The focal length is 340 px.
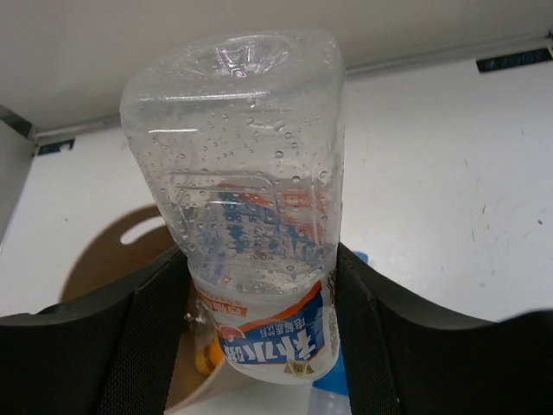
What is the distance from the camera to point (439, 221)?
1.636ft

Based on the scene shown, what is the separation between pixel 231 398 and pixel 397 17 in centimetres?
66.5

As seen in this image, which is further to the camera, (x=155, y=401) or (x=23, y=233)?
(x=23, y=233)

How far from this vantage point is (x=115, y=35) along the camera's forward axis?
61.3cm

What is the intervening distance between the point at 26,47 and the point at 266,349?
0.785m

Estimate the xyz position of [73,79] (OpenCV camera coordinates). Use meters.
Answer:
(-0.432, -0.282, 0.712)

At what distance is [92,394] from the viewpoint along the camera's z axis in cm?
7.2

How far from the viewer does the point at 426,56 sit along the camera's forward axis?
63.0 centimetres

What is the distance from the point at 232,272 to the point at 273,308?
0.020m

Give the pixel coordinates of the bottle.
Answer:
[251, 207]

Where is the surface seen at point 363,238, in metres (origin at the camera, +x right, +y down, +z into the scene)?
(0.133, 0.039, 0.520)

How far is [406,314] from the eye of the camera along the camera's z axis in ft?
0.240

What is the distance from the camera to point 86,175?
2.441ft

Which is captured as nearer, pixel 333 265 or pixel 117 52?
pixel 333 265

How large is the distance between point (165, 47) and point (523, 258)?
685 mm

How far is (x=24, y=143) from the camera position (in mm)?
884

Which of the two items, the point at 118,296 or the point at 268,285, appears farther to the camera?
the point at 268,285

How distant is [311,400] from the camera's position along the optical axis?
44.9cm

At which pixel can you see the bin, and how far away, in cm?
[108, 259], 35.8 cm
